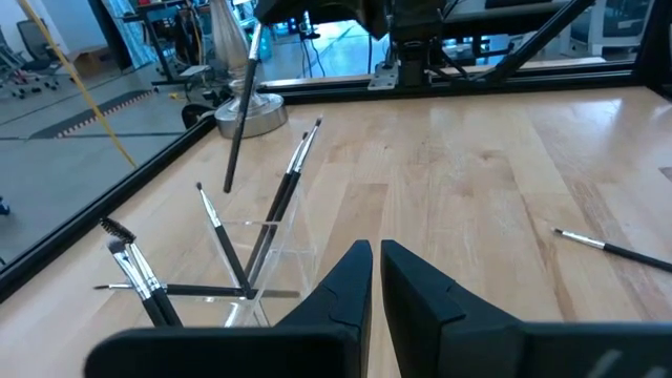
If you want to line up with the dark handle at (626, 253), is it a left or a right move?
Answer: Right, I think.
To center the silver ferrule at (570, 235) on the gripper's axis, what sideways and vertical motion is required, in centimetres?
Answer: Go 20.4cm to the right and 8.7cm down.
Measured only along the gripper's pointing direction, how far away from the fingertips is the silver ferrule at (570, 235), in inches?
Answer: 7.2in from the fingertips.
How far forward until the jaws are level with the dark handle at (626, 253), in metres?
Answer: 0.153m from the fingertips.
